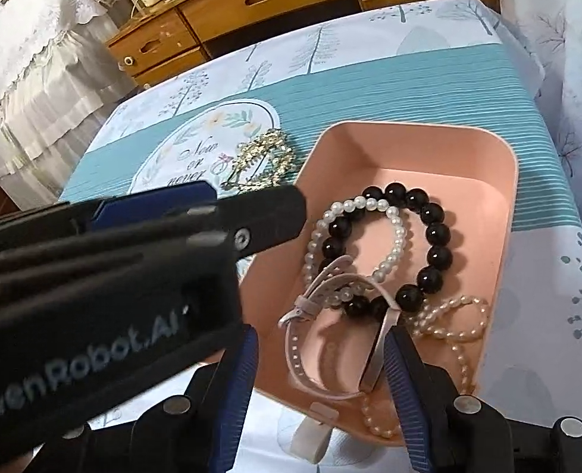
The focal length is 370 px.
Query: So how far away from us is the spot at [475, 200] in this picture?
Options: 21 cm | 14 cm
Result: 21 cm
Query: For my depth test, please say which of the spot at [384, 70] and the spot at [406, 16] is the farther object.
Options: the spot at [406, 16] | the spot at [384, 70]
Result: the spot at [406, 16]
Query: Could you estimate how far the spot at [368, 99] is from the camera?
Options: 66 cm | 32 cm | 15 cm
Result: 32 cm
